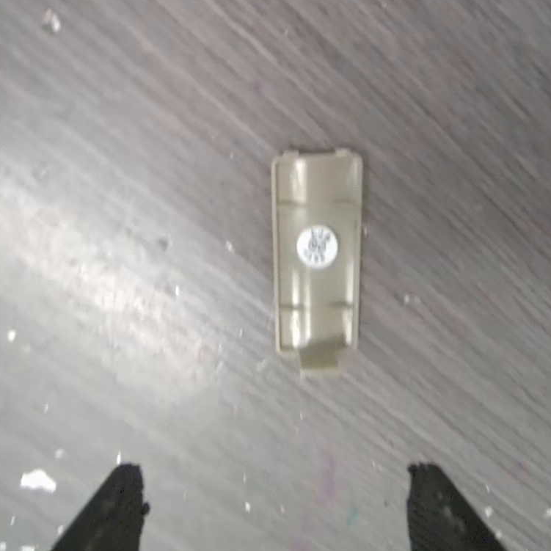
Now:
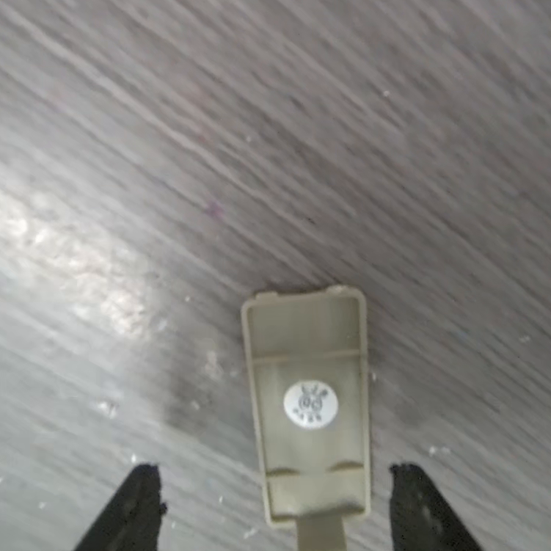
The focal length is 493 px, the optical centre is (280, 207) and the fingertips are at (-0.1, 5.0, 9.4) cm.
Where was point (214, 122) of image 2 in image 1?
[263, 18]
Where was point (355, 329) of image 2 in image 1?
[353, 188]
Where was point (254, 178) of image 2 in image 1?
[288, 63]
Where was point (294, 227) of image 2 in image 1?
[313, 102]
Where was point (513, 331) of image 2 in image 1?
[470, 200]
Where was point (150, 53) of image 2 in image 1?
out of view
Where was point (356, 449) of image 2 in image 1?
[349, 292]
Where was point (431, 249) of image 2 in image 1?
[411, 128]
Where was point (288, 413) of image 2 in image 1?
[300, 254]
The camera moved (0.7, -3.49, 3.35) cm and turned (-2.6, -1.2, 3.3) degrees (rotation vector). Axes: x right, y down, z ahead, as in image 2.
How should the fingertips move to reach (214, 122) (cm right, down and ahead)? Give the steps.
In image 1: (263, 18)
Lens distortion: small, but non-square pixels can throw off triangulation
Depth ≈ 8.6 cm
Right of the camera = (x - centre x) * depth / focal length = (214 - 280) * 8.6 / 493 = -1.2 cm
Down from the camera = (y - centre y) * depth / focal length = (122 - 207) * 8.6 / 493 = -1.5 cm
Offset = (right, down, depth) - fingertips = (-1.2, -1.5, 8.6) - (-0.1, 5.0, 9.4) = (-1.1, -6.5, -0.8) cm
Is that point where the fingertips would close? no
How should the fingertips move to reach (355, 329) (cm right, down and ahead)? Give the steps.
In image 1: (353, 188)
Lens distortion: small
Without the rotation = (353, 188) rotated by (2.6, 1.2, -3.3) degrees = (362, 161)
Disparity in y = 161 - 329 = -168 px
Pixels from centre = 161 - 207 = -46 px
Depth = (focal length * move down - pixels from centre * move ahead) / disparity = (493 * (-3.49) - (-46) * 3.35) / (-168) = (-1720.57 - (-154.1)) / (-168) = -1566.47 / (-168) = 9.3 cm
Right of the camera = (x - centre x) * depth / focal length = (355 - 280) * 9.3 / 493 = 1.4 cm
Down from the camera = (y - centre y) * depth / focal length = (329 - 207) * 9.3 / 493 = 2.3 cm
Offset = (right, down, depth) - fingertips = (1.4, 2.3, 9.3) - (-0.1, 5.0, 9.4) = (1.5, -2.7, -0.1) cm
Is that point where the fingertips would close? no
